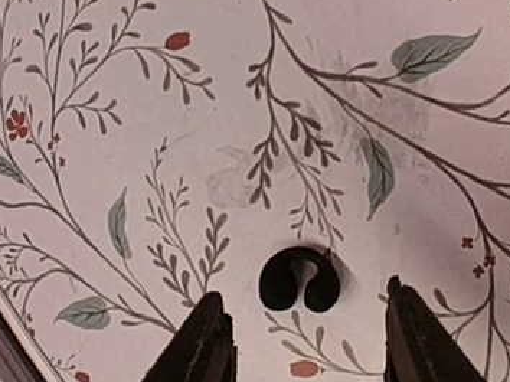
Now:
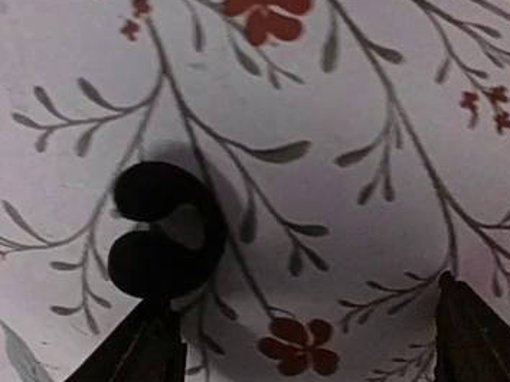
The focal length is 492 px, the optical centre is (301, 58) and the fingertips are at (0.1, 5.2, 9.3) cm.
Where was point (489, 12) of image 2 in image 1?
out of view
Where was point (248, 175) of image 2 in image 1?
out of view
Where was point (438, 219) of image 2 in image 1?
out of view
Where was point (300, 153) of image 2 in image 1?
out of view
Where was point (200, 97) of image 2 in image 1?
[504, 318]
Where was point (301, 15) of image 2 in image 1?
out of view
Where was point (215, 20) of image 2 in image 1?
out of view
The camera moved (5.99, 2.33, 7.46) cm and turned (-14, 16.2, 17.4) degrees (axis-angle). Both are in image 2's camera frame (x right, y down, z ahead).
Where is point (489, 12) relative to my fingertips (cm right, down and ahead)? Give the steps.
In image 1: out of view, so can't triangulate
Depth by eye ≈ 9.0 cm
Right of the camera ≈ 3.6 cm
Down from the camera ≈ -0.9 cm
From the fingertips = (right, down, depth) - fingertips = (3.6, -0.9, 9.0) - (0.1, 5.2, 9.3) = (3.5, -6.1, -0.3) cm
Is that point where the fingertips would close? no
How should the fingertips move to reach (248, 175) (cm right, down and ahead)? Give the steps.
In image 1: out of view, so can't triangulate
Depth by eye ≈ 9.3 cm
Right of the camera = (x - centre x) · depth / focal length = (248 - 301) · 9.3 / 492 = -1.0 cm
Down from the camera = (y - centre y) · depth / focal length = (175 - 58) · 9.3 / 492 = 2.2 cm
From the fingertips = (right, down, depth) - fingertips = (-1.0, 2.2, 9.3) - (0.1, 5.2, 9.3) = (-1.1, -3.0, 0.0) cm
Is that point where the fingertips would close? no
